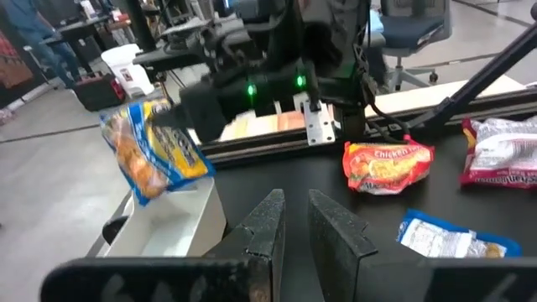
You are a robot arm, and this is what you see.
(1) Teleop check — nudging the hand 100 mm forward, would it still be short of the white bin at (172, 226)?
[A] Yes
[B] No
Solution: A
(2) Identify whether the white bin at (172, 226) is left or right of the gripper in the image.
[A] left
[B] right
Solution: A
